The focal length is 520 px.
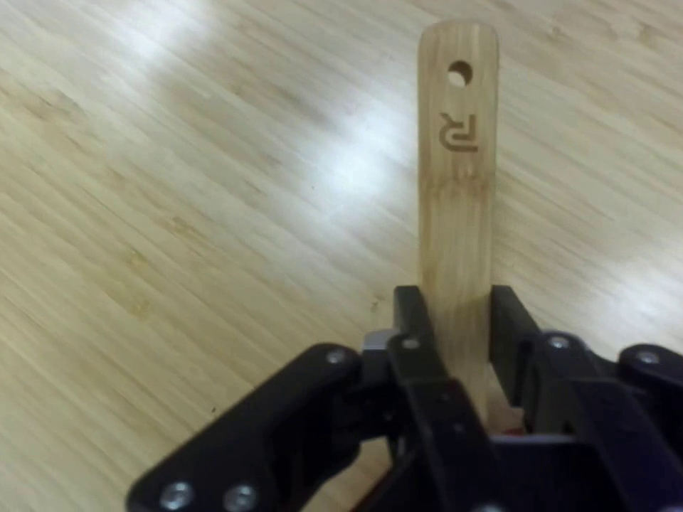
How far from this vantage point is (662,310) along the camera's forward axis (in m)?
0.203

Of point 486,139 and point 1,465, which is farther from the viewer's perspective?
point 1,465

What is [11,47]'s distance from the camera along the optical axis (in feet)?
0.909

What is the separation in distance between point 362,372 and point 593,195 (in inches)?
5.78

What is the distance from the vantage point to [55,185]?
259 millimetres

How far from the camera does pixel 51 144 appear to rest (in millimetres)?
264

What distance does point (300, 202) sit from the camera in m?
0.236

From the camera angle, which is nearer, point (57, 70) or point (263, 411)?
point (263, 411)

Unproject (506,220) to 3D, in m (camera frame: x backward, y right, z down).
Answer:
(-0.220, 0.071, -0.015)

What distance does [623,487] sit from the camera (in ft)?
0.239

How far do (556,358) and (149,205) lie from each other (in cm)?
19.6

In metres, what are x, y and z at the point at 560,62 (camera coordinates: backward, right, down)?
(-0.225, 0.096, -0.085)

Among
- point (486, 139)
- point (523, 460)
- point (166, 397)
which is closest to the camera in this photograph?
point (523, 460)

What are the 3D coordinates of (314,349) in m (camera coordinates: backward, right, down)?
(-0.123, -0.006, 0.022)

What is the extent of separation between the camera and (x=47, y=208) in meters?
0.258

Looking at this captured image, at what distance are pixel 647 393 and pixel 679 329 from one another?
0.110 metres

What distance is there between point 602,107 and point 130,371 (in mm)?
237

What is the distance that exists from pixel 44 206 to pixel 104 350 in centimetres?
7.8

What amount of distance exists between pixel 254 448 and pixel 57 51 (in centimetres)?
26.1

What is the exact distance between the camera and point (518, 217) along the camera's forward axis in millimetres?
219

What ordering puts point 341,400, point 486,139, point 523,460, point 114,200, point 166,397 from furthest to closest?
point 114,200 > point 166,397 > point 486,139 > point 341,400 > point 523,460

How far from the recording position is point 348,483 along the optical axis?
21.4 cm

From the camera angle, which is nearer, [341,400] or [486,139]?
[341,400]
